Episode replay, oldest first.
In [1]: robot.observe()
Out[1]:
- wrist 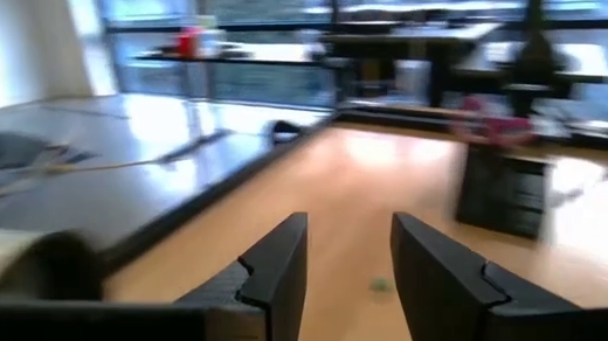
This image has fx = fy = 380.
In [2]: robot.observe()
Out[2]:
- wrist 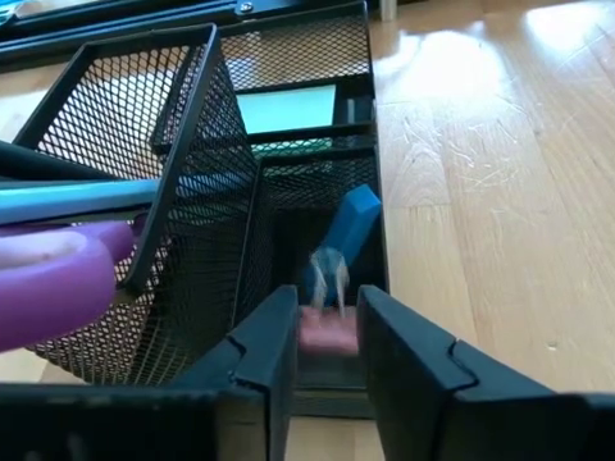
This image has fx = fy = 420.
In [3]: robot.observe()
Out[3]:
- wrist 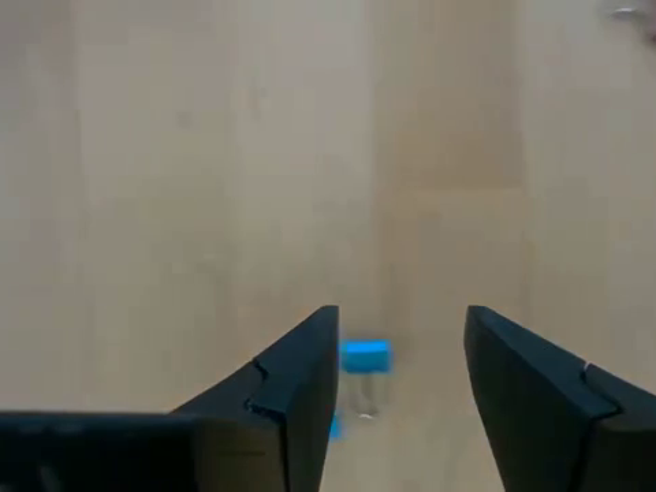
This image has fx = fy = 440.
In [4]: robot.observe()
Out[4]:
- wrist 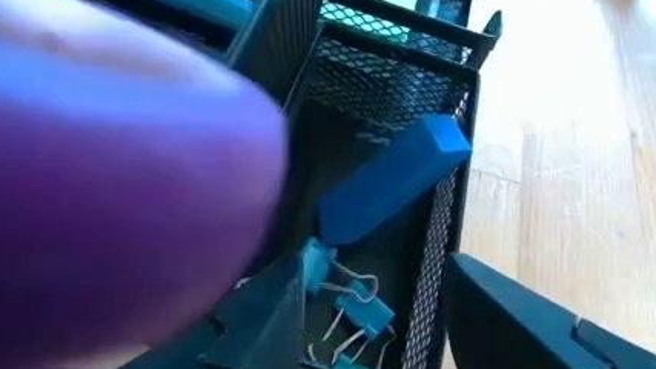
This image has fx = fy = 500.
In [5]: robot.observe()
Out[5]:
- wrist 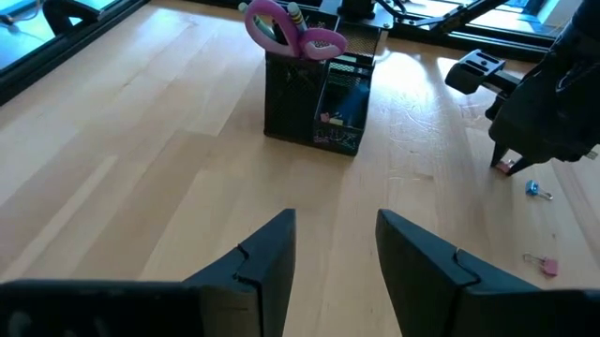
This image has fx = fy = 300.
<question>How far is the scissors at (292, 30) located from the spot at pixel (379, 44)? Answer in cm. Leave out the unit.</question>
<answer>32.9</answer>
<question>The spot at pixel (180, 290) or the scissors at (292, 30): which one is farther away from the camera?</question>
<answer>scissors at (292, 30)</answer>
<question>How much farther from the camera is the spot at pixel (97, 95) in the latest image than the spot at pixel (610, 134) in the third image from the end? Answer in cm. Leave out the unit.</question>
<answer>21.4</answer>
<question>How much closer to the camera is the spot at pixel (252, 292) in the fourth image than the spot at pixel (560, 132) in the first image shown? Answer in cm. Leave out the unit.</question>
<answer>55.5</answer>
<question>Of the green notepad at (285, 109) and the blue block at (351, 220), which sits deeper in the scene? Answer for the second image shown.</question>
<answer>green notepad</answer>
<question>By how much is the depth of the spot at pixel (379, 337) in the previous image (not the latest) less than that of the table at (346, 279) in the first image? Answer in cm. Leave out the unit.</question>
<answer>21.4</answer>
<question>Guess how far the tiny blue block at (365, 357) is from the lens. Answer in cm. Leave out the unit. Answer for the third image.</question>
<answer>14.5</answer>
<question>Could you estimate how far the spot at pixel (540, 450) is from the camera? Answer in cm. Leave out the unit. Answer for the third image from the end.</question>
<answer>6.3</answer>
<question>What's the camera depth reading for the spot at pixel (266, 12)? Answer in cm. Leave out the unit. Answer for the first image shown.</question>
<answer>354.4</answer>
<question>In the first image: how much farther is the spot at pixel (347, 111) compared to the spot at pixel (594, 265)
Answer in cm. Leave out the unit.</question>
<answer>47.0</answer>
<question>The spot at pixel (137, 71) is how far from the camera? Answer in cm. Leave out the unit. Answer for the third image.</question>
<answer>15.0</answer>
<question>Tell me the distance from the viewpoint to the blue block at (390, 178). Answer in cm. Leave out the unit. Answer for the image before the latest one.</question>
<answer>14.2</answer>
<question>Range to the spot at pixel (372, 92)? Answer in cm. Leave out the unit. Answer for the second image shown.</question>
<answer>24.6</answer>
